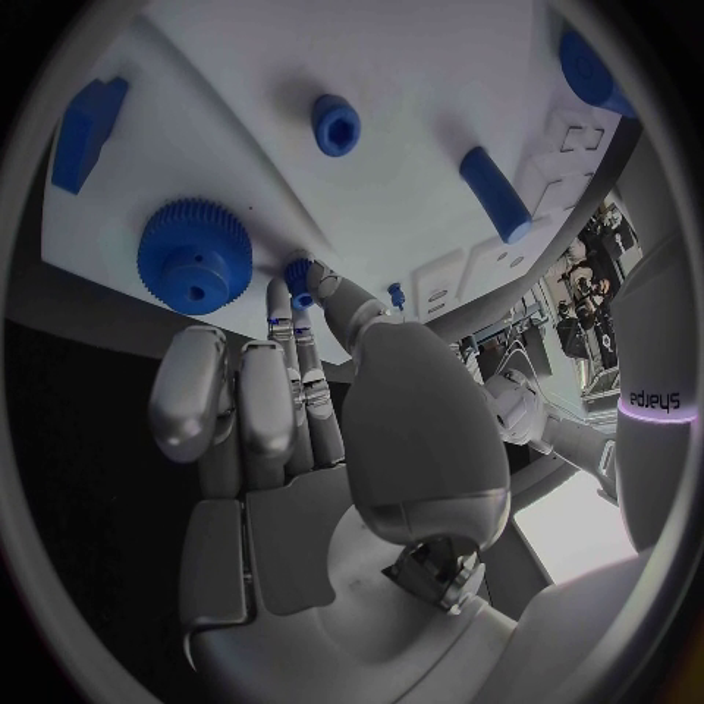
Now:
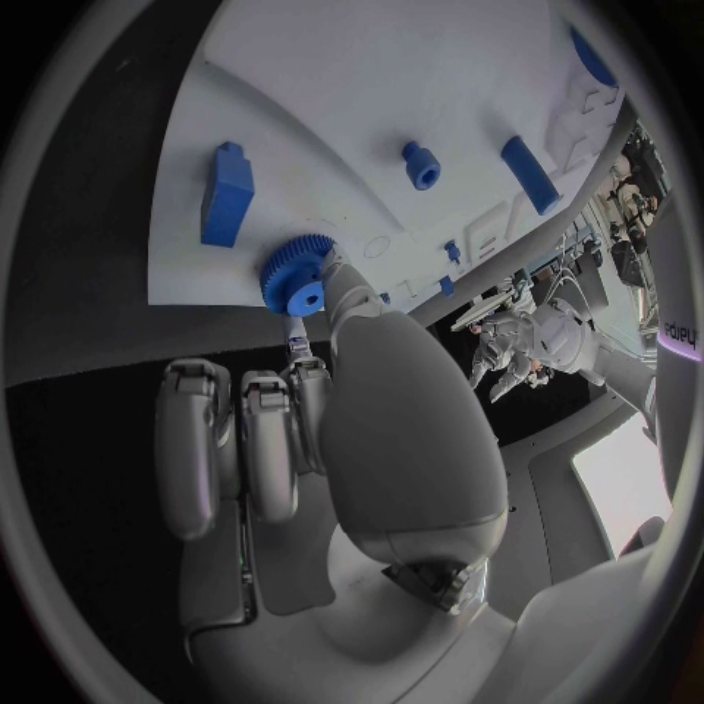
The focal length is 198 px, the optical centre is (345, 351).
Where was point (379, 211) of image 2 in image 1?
[297, 212]
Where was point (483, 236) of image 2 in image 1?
[433, 286]
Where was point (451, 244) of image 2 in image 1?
[395, 287]
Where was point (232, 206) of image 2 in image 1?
moved
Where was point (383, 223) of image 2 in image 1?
[304, 232]
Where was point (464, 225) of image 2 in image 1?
[411, 267]
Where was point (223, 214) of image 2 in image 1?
moved
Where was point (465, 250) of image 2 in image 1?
[412, 299]
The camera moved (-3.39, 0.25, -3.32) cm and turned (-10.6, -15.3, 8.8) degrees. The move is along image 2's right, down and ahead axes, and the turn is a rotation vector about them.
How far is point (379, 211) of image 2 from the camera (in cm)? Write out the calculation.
In image 1: (297, 212)
Lens distortion: too large to triangulate
Depth by eye: about 11.8 cm
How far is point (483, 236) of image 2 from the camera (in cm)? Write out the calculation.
In image 1: (433, 286)
Lens distortion: too large to triangulate
Depth by eye: about 18.2 cm
